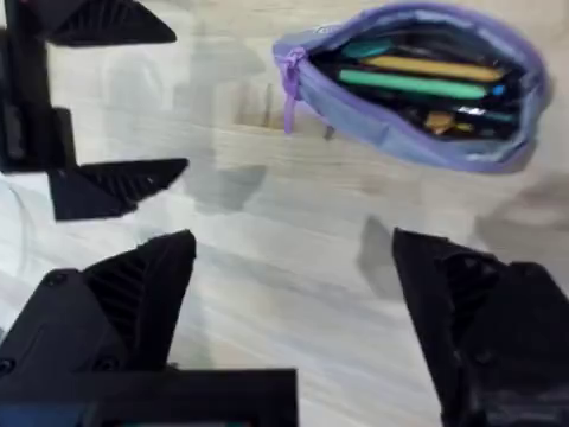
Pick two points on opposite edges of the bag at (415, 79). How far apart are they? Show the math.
True size ≈ 20.3 cm
Edges: (274, 48), (543, 108)
Size in pixels = √((543 − 274)² + (108 − 48)²) = 276 px
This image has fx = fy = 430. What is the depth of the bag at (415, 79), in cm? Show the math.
Depth = focal length × true size / size in pixels = 430 × 20.3 / 276 = 31.6 cm
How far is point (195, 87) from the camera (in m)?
0.492
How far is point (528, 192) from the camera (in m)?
0.335
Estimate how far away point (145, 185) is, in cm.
33.6
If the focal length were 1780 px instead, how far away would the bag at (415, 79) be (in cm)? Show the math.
Depth = focal length × true size / size in pixels = 1780 × 20.3 / 276 = 130.9 cm
